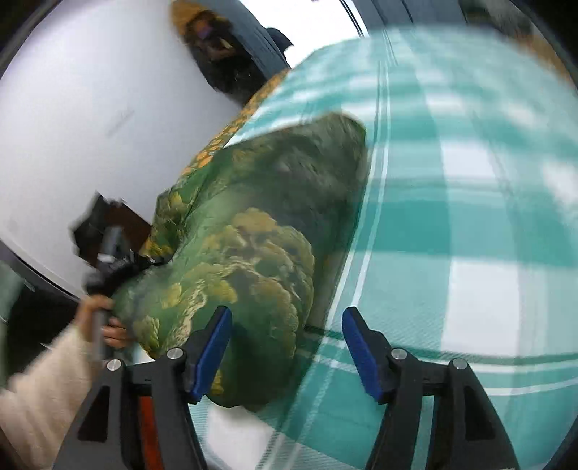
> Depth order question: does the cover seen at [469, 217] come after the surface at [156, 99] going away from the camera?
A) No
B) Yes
A)
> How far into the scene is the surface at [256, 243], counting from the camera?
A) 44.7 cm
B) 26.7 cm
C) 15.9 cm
C)
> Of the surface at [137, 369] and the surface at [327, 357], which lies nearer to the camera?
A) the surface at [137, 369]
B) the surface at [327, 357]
A)
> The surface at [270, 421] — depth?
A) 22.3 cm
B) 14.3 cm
B)
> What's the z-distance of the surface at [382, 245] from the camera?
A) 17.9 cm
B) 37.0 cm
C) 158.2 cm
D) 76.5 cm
A)
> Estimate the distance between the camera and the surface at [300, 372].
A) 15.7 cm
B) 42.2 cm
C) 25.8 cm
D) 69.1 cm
A)
